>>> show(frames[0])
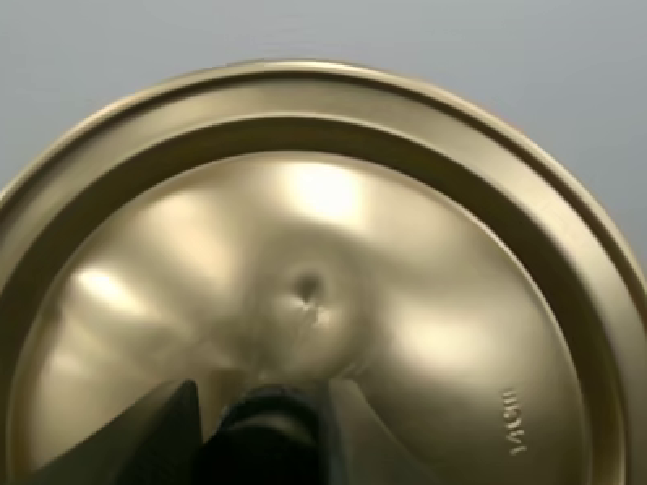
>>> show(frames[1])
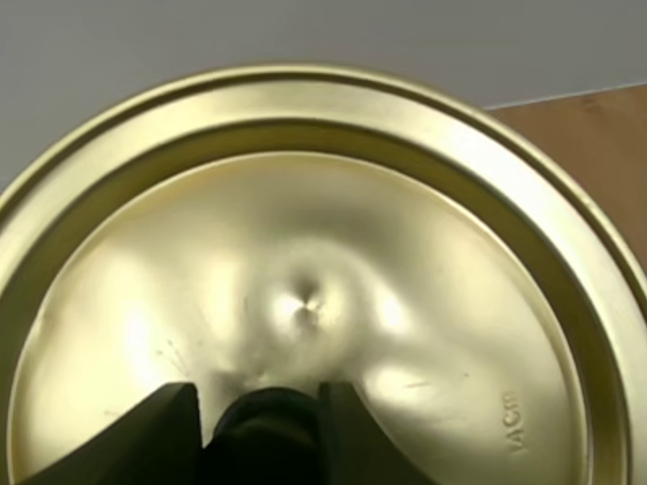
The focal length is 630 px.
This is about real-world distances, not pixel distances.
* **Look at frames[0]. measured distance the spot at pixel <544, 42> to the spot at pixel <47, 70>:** 28.0 cm.
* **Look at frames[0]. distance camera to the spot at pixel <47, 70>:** 36.9 cm.
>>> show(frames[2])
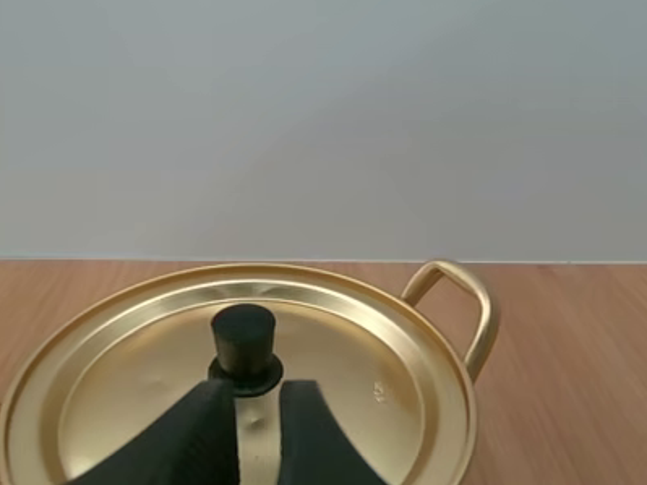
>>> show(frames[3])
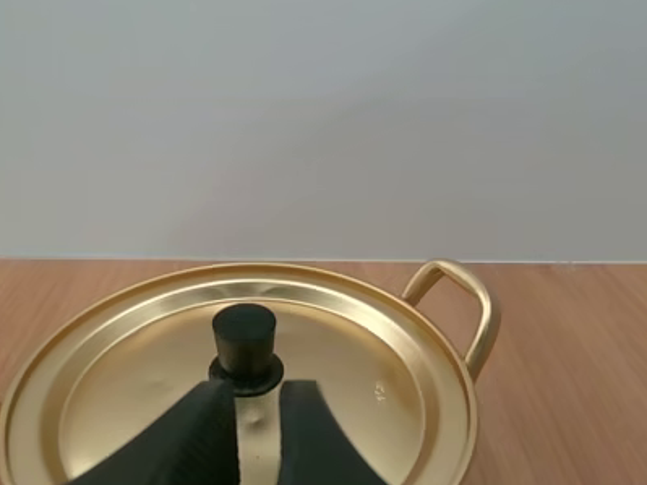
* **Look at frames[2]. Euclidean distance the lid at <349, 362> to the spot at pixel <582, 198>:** 26.4 cm.
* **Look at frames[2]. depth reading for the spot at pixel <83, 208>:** 42.0 cm.
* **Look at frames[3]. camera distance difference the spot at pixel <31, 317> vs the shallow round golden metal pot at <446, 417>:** 15.5 cm.
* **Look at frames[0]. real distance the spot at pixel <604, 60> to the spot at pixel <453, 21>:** 8.1 cm.
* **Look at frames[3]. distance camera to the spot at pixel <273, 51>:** 37.4 cm.
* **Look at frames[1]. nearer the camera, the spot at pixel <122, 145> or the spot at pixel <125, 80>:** The spot at pixel <122, 145>.
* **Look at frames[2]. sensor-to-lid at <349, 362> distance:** 24.6 cm.
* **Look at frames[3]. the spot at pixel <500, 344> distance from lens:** 36.8 cm.
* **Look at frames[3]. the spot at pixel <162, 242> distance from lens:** 43.5 cm.
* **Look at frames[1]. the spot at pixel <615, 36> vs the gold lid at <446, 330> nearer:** The gold lid at <446, 330>.
